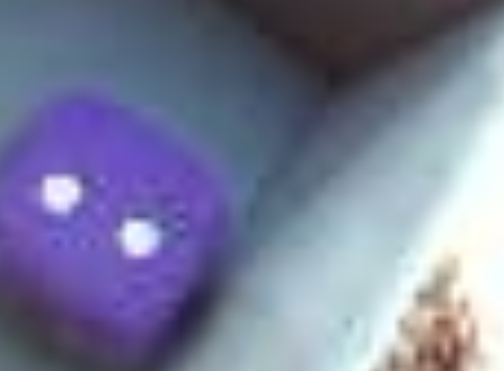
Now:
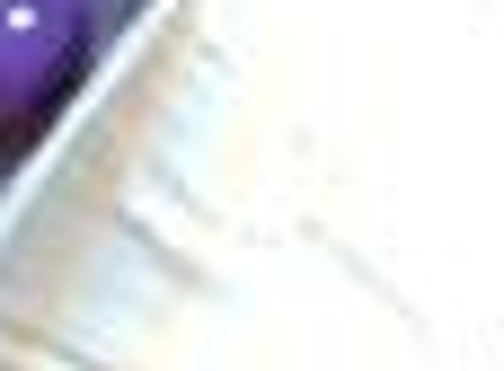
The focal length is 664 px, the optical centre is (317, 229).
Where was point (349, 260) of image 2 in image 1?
out of view
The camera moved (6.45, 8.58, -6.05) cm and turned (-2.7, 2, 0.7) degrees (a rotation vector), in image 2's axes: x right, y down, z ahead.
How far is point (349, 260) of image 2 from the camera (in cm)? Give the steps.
Match in image 1: out of view, so can't triangulate
Estimated depth: about 43.2 cm
